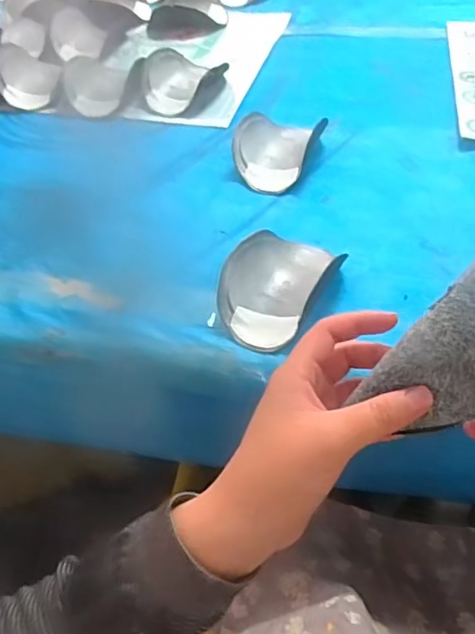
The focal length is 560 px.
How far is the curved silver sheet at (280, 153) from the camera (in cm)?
70.2
